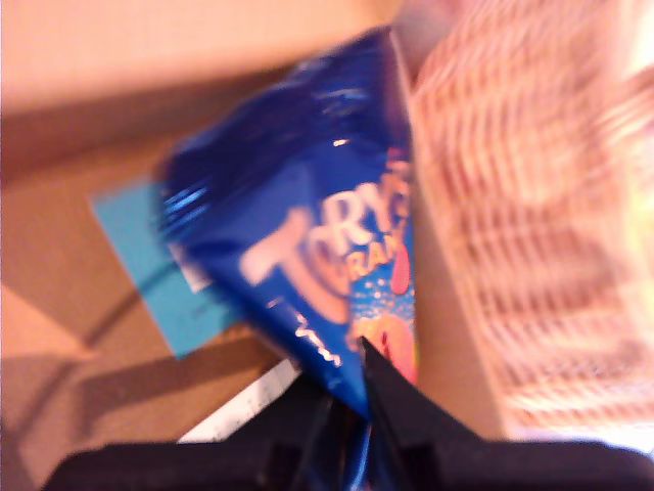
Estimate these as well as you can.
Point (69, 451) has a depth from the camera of 0.158 metres.
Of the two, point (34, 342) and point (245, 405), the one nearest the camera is point (34, 342).
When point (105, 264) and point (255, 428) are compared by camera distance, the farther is point (105, 264).
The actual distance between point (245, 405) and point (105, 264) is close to 0.082 metres.
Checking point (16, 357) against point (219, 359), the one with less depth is point (16, 357).
